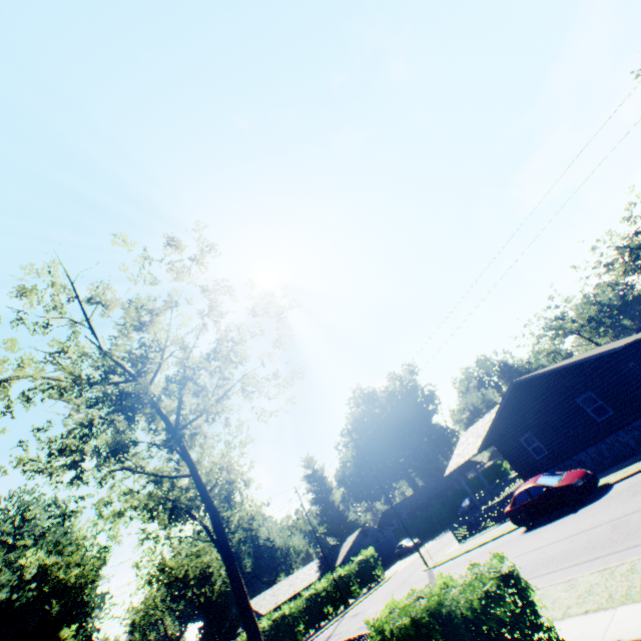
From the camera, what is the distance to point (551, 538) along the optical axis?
13164mm

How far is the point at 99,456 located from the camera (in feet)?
58.5

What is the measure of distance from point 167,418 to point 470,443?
2502cm

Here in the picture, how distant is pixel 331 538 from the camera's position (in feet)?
215

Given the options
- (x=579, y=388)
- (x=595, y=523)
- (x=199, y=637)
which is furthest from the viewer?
(x=199, y=637)

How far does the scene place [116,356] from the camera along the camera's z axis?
650 inches

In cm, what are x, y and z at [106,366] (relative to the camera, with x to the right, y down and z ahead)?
(-1159, 247, 1738)

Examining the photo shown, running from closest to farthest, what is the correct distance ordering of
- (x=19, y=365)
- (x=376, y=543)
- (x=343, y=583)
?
(x=19, y=365) → (x=343, y=583) → (x=376, y=543)

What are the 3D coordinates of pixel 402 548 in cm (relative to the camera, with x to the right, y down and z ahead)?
(1084, 3026, 4256)

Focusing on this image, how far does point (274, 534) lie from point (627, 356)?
7432 centimetres

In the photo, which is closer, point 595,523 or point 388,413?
point 595,523

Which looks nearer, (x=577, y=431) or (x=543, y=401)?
(x=577, y=431)

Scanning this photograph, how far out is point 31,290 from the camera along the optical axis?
639 inches

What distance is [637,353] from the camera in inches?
897

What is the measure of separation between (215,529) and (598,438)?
23.4m

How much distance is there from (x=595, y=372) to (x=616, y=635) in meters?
18.5

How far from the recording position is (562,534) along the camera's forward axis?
12789mm

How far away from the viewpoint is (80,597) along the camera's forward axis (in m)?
49.5

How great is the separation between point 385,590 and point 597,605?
2631cm

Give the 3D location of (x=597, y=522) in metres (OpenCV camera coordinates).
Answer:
(10.07, 7.34, 11.66)

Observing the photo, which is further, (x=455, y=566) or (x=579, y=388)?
(x=579, y=388)

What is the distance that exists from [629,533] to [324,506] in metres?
64.9

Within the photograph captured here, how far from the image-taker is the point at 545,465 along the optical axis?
2245 cm
